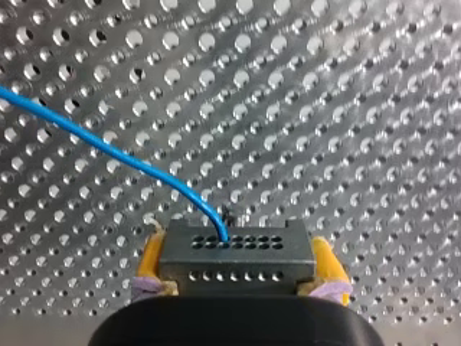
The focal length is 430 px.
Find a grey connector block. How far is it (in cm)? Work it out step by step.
Location: (257, 264)
Edges: (160, 258), (313, 258)
Size in pixels = 313 - 160 = 153 px
True size: about 4.8 cm
Depth = focal length * true size / size in pixels = 430 * 4.8 / 153 = 13.5 cm
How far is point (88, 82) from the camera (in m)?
0.252
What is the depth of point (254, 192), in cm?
28.7
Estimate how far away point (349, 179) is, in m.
0.282
